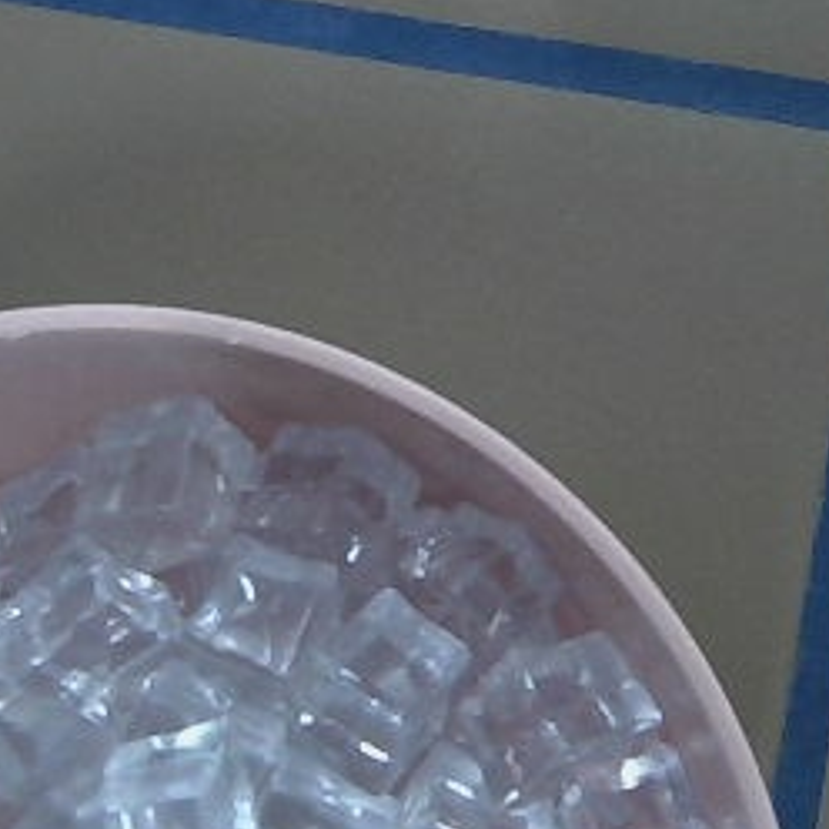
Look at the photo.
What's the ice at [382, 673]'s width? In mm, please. about 26 mm
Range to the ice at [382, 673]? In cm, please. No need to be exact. about 27 cm
